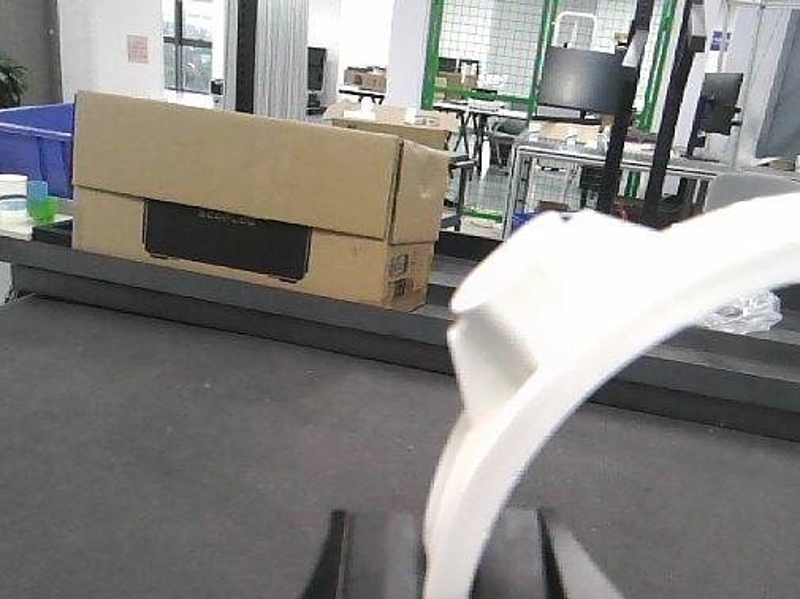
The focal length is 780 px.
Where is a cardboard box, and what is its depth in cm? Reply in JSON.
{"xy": [241, 197], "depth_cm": 102.9}
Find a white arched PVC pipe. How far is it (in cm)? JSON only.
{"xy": [575, 297], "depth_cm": 9.1}
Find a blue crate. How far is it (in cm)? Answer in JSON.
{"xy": [29, 138], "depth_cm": 168.2}
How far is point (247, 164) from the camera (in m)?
1.015
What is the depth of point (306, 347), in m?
1.052
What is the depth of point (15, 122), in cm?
181.7
